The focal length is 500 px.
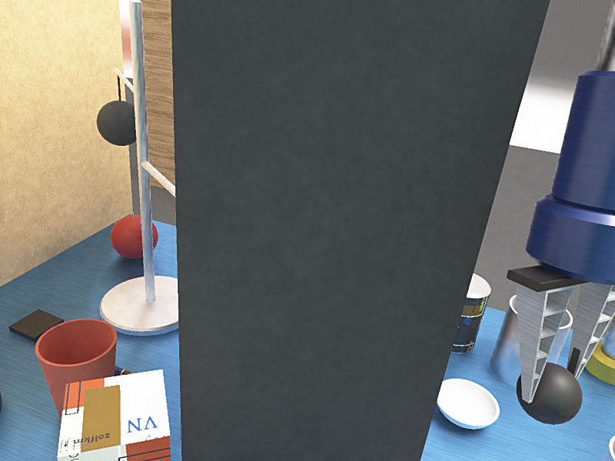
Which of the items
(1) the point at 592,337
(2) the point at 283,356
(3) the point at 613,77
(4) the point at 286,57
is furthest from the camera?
(2) the point at 283,356

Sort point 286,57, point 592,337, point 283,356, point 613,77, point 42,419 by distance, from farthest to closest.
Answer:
point 42,419 > point 283,356 > point 592,337 > point 286,57 > point 613,77

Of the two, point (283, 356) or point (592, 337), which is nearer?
point (592, 337)

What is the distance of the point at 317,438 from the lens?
484mm

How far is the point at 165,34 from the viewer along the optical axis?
2.636 m

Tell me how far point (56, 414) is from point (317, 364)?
0.359m

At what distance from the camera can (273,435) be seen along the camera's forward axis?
0.488m

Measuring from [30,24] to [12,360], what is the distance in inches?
19.45

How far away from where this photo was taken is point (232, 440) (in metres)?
0.498

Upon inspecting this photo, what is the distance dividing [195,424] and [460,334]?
427 millimetres

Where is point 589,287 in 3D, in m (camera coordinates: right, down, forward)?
(0.198, 0.040, 0.351)

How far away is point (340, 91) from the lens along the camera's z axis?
1.115 ft

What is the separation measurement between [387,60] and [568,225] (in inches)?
6.03

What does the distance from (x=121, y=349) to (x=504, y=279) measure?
212.0cm

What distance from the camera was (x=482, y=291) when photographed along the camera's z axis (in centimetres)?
73.0

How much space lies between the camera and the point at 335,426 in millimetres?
475

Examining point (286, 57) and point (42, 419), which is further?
point (42, 419)

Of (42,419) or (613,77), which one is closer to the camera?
(613,77)

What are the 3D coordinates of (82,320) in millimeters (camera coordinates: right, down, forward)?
(-266, 106, 592)

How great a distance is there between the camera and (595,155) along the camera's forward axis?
291mm

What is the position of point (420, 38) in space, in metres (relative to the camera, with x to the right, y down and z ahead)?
(0.073, -0.123, 0.320)

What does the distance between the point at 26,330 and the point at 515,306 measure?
2.327 feet

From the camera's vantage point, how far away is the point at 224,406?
0.479 meters
